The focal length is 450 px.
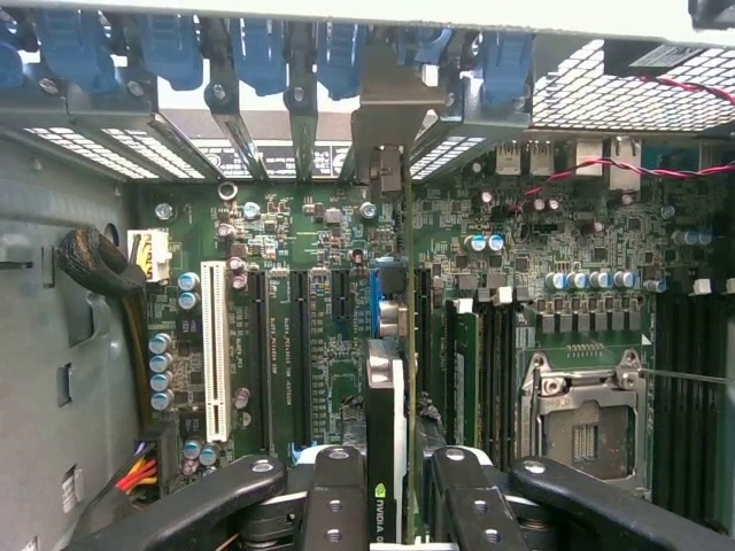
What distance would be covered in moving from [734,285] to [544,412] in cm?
12.5

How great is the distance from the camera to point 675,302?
0.253m

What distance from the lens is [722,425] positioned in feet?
0.861

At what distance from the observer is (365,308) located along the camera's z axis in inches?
9.21

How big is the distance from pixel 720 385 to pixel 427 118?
0.255 meters

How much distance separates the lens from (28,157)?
5.54 inches

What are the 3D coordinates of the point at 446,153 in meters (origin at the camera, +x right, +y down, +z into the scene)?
(0.029, -0.047, 0.166)

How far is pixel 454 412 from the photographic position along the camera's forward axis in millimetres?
237

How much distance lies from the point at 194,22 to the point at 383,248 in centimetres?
14.4

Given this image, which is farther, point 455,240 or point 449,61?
point 455,240

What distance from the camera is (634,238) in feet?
0.825

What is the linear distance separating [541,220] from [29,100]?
22.1cm

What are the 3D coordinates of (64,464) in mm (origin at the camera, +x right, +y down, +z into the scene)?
(-108, 66, 160)

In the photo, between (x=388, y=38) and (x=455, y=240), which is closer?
(x=388, y=38)

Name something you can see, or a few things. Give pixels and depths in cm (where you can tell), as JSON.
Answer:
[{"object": "empty processor socket", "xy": [580, 425], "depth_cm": 25.1}, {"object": "gpu", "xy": [385, 458]}, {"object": "motherboard", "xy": [299, 344], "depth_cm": 22.8}]

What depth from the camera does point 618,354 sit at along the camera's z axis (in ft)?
0.831

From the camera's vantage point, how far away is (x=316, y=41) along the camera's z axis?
0.109 m

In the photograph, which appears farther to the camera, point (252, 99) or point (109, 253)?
point (109, 253)
